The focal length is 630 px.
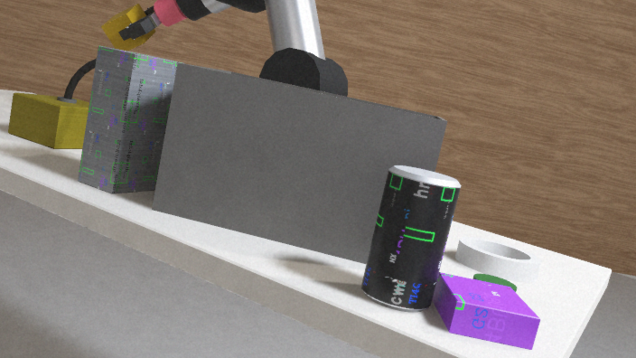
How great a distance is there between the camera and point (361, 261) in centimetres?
68.6

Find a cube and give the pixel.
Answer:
[123,23]

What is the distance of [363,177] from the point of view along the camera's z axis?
2.212 ft

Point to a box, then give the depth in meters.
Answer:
[126,121], 0.737 meters

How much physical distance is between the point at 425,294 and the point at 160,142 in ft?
1.347

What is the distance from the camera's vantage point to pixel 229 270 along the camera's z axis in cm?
59.5

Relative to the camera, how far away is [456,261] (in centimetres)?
78.9

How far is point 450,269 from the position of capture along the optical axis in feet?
2.434

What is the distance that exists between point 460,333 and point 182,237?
0.943 ft

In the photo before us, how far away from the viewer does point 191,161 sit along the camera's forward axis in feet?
2.299

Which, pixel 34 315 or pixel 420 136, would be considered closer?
pixel 420 136

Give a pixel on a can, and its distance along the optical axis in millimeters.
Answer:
[409, 238], 545 millimeters

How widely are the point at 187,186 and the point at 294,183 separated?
4.84 inches

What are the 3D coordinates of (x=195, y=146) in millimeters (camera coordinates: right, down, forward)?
(-137, -36, 698)

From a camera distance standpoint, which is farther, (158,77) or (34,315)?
(34,315)

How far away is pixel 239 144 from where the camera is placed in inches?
27.17

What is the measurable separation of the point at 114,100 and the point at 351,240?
12.83 inches

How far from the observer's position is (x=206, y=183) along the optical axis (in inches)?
27.61

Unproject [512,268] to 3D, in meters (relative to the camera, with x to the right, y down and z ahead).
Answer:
(0.231, 0.106, 0.750)
